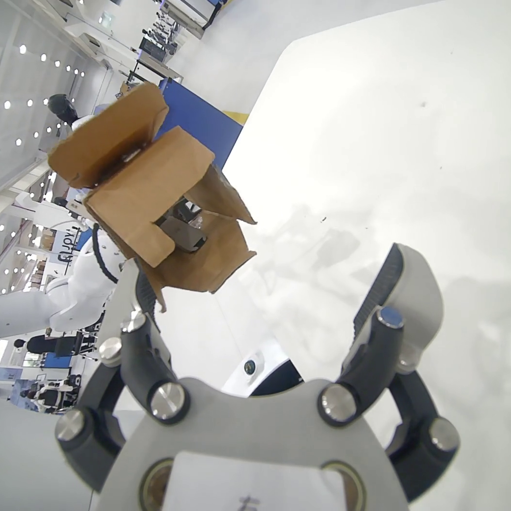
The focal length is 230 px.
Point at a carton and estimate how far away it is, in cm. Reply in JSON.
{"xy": [135, 176], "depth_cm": 14.7}
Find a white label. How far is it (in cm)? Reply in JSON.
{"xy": [202, 483], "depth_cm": 4.2}
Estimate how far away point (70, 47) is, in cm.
490.1
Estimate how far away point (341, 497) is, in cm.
4.0
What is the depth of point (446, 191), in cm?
26.2
